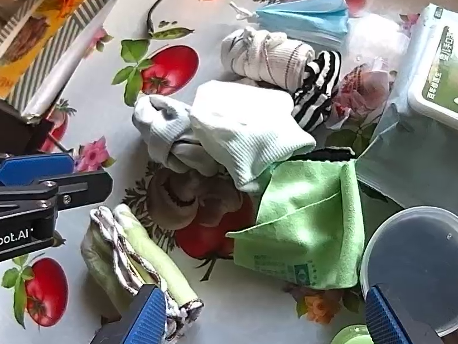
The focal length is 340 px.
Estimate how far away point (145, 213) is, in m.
0.278
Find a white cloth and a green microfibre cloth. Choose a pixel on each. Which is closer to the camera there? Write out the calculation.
White cloth: at (276, 60), depth: about 25.4 cm
Green microfibre cloth: at (307, 236), depth: about 21.6 cm
Depths: 21.6 < 25.4
Answer: green microfibre cloth
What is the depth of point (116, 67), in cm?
34.9
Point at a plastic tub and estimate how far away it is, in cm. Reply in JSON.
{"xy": [425, 258], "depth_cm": 16.4}
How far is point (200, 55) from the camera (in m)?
0.323
